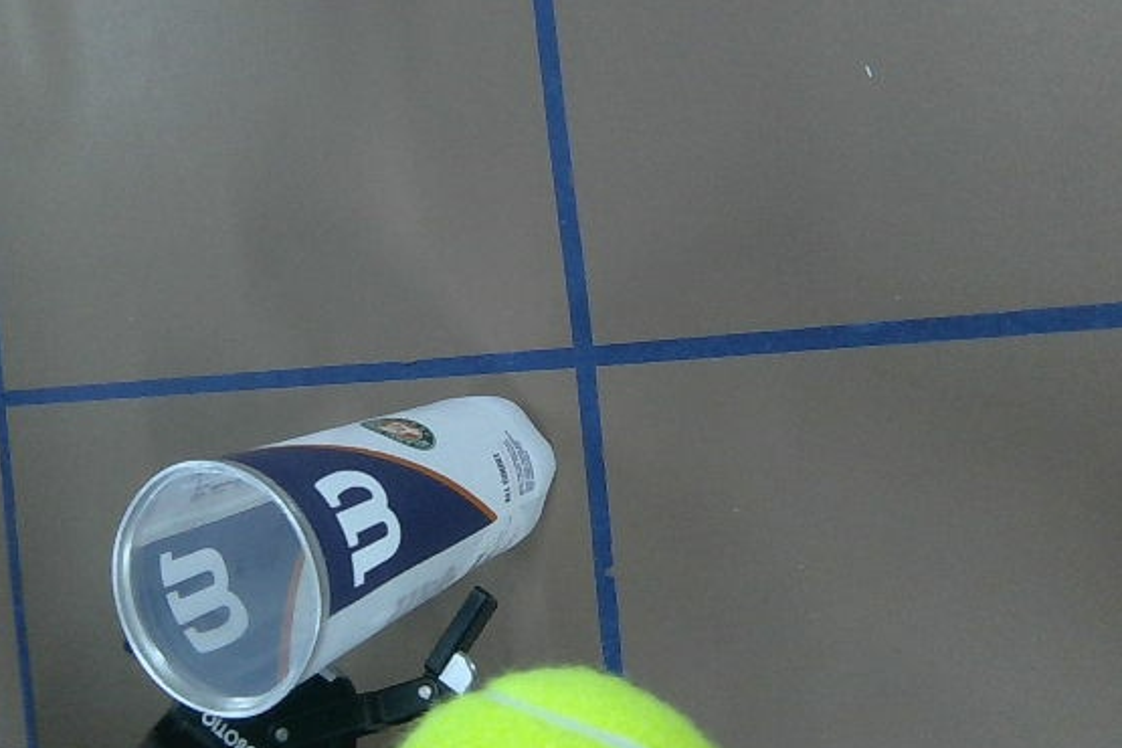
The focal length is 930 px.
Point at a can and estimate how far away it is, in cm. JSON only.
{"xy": [263, 561], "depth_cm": 33.9}
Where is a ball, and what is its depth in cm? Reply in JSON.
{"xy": [558, 742], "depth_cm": 14.2}
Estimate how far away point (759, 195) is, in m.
0.411
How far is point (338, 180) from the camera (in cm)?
49.9
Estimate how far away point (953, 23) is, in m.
0.378
